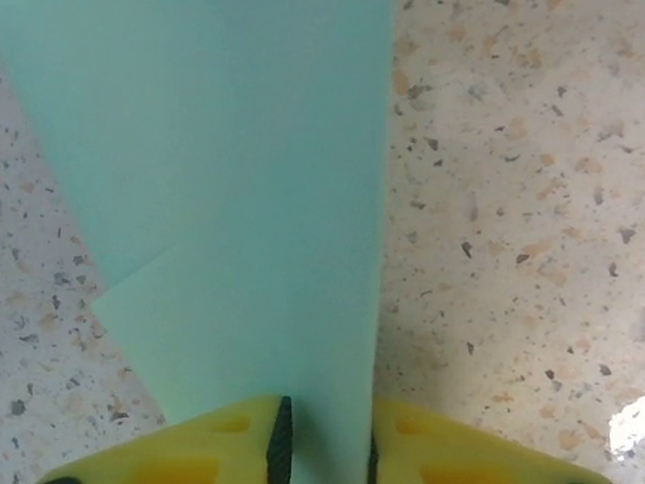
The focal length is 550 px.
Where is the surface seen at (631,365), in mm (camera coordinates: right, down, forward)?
(50, 20, 90)

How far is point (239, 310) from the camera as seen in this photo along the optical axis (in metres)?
0.10

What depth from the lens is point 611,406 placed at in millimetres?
91

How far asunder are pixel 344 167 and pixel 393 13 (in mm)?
28

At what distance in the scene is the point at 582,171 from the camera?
0.09 meters

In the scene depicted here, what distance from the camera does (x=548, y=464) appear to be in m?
0.07

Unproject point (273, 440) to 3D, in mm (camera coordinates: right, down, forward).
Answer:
(-6, 26, 73)

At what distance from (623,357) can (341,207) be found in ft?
0.17

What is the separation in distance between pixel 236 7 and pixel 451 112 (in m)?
0.04

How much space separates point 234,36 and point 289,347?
5.8 centimetres

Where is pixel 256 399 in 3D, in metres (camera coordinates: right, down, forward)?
(-0.010, 0.024, 0.086)

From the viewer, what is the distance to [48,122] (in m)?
0.11

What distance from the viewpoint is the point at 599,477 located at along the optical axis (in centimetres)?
6.4

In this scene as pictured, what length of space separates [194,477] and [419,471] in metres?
0.03

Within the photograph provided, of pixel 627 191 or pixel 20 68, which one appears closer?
pixel 627 191

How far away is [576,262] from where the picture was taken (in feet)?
0.30

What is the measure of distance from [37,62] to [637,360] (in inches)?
4.85

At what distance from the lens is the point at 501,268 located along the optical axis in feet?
0.31

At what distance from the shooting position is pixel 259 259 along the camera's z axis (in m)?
0.10

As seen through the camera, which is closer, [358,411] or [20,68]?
[358,411]
